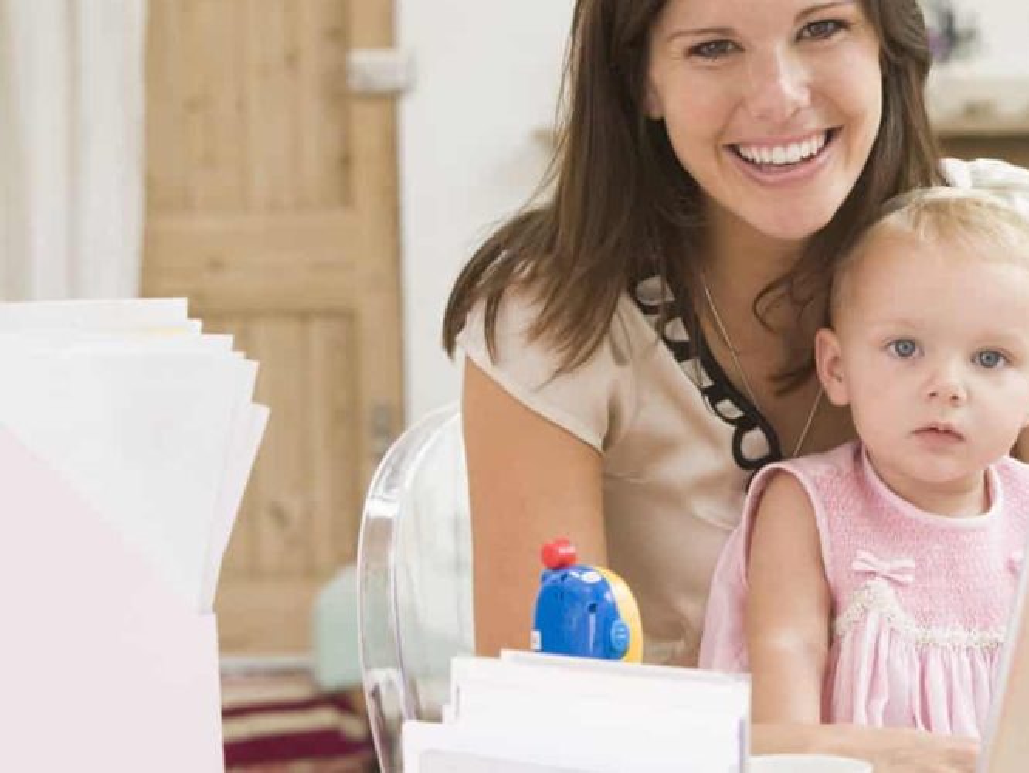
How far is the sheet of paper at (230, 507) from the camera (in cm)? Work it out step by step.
Edges: (258, 403), (199, 609)
Real size: about 8.9 cm
Size in pixels = sqrt((258 - 199)^2 + (609 - 403)^2) = 214 px
Focal length: about 4010 px
Depth = focal length * real size / size in pixels = 4010 * 8.9 / 214 = 166.8 cm
